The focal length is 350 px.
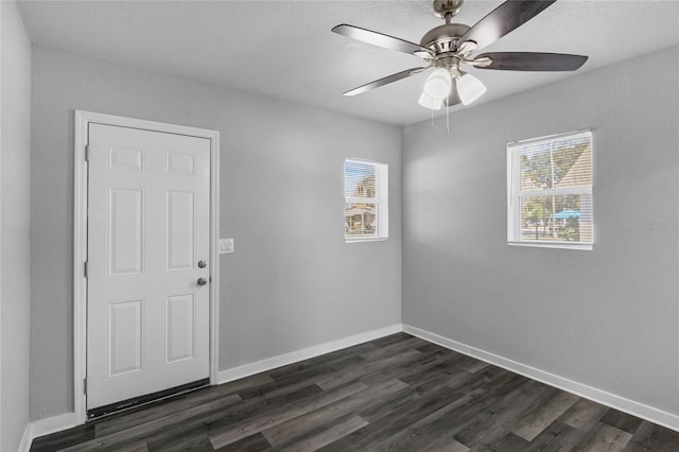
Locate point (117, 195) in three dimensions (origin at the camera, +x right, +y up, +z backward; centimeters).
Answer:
(-164, 22, -257)

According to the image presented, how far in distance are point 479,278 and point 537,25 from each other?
2296 mm

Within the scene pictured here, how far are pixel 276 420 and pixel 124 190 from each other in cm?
202

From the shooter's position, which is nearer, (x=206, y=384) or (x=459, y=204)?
(x=206, y=384)

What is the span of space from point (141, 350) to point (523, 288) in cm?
329

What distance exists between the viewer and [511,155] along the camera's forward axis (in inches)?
132

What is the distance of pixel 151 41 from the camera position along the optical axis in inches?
90.0

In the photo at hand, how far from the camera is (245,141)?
318cm

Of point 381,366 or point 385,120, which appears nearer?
point 381,366

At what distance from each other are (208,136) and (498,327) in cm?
323

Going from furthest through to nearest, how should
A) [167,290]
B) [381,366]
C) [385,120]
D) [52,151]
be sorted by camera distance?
[385,120] > [381,366] > [167,290] > [52,151]

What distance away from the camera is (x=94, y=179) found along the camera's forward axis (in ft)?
8.15

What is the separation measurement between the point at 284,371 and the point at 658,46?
3.83 metres

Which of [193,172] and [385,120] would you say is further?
[385,120]

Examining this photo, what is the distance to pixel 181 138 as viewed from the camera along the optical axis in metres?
2.84

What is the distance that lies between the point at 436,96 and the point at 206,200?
2.07m

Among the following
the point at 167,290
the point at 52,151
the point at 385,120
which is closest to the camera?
the point at 52,151

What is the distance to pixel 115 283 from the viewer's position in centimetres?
256

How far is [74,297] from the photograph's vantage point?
241 cm

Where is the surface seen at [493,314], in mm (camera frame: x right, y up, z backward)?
(1530, -878, -3449)

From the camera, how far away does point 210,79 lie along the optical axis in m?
2.89

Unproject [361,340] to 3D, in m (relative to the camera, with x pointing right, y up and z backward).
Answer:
(0.25, -1.32, -4.02)

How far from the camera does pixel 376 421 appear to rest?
2484mm
